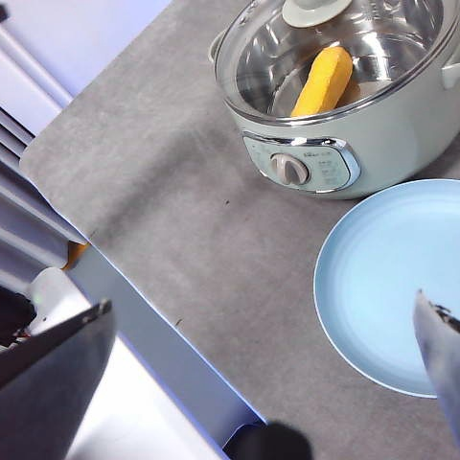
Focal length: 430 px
On the wrist cam picture, the lid near <391, 37> is away from where the fingers aim, vertically, by four inches up.
Measured at the fingertips, my distance to the plate near <453, 240> is twelve inches.
Measured left/right from the fingertips, the knob near <291, 172> sits one inch right.
The sideways correction needed to align the end effector with the lid near <391, 37> is five inches right.
The approach depth from the fingertips to the knob near <291, 172> is about eleven inches.
